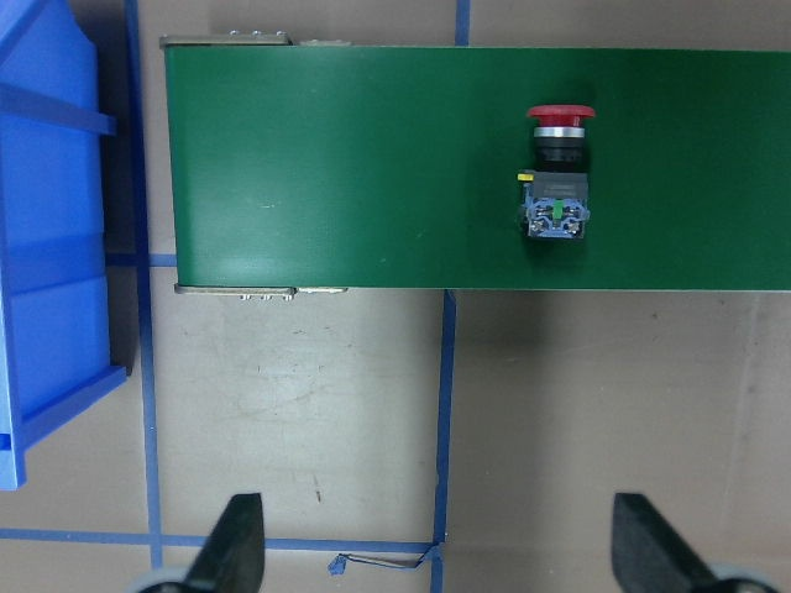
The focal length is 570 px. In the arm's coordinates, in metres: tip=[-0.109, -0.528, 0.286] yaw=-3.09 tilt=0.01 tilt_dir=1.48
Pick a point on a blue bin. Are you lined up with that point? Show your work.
Blue bin: at (56, 371)
Spot straight below the gripper: (417, 324)
Offset right in the image ≈ -0.242 m
Offset up in the image ≈ -0.012 m
Image right, in the arm's axes = (cos(yaw), sin(yaw)) = (cos(-3.09), sin(-3.09)) = (-0.999, -0.052)
Image up, in the arm's axes = (-sin(yaw), cos(yaw)) = (0.052, -0.999)
Move = offset right · image right + offset up · image up = -0.242 · (-0.999, -0.052) + (-0.012) · (0.052, -0.999) = (0.241, 0.025) m
Goal = tip + move = (-0.109, -0.528) + (0.241, 0.025) = (0.132, -0.503) m
Length of the move = √(0.241² + 0.025²) = 0.242 m
Lined up (within 0.02 m)? 0.242 ≥ 0.02, so no
